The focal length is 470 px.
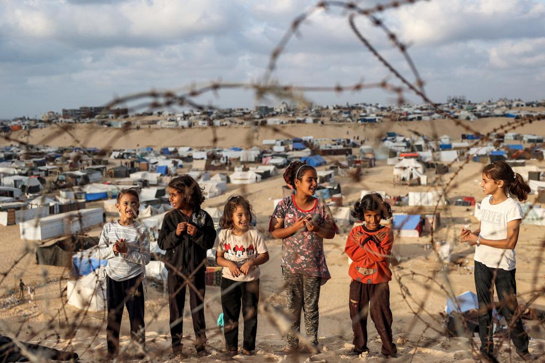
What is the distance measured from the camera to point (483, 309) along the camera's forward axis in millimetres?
2287

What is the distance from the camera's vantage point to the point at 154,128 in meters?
76.6

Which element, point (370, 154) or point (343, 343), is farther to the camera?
point (370, 154)

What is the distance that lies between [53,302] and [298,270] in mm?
8704

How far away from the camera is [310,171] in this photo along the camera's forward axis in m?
3.65

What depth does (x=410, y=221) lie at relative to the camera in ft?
57.9

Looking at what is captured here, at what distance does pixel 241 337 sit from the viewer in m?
6.03

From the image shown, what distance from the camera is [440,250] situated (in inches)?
543

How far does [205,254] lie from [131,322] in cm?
77

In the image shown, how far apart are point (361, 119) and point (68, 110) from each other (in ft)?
254

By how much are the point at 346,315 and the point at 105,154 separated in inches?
352

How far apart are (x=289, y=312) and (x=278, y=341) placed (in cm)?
83

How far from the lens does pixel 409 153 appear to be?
42625 millimetres

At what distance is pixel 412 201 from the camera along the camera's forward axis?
74.1 ft

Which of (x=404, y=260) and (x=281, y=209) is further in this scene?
(x=404, y=260)

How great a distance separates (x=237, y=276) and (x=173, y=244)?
1.92 ft

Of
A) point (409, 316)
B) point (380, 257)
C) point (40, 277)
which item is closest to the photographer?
point (380, 257)

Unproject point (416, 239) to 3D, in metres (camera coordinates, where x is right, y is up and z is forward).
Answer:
(5.32, -2.13, 17.25)

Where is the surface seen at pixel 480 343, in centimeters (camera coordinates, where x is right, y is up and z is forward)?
(200, -155, 448)

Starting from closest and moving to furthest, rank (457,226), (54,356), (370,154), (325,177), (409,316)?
1. (54,356)
2. (409,316)
3. (457,226)
4. (325,177)
5. (370,154)

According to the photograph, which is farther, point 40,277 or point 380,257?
point 40,277

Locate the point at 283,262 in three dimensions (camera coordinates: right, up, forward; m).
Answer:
(0.09, -0.66, 3.82)

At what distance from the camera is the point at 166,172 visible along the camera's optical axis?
127 feet
